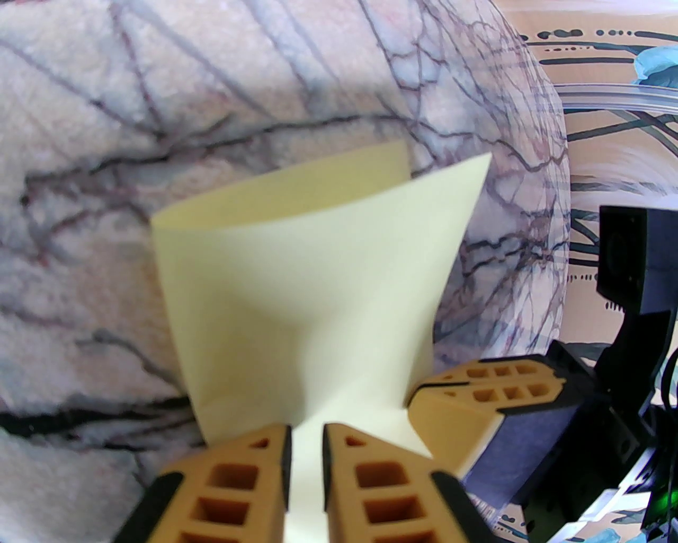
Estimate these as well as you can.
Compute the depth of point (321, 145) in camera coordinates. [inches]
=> 3.6 inches
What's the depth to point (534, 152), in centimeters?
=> 24.1 centimeters
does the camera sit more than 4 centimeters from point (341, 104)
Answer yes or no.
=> yes
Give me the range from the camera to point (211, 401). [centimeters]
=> 7.7 centimeters
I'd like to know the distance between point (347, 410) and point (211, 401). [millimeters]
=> 50 millimeters
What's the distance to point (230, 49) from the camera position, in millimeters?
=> 71 millimeters
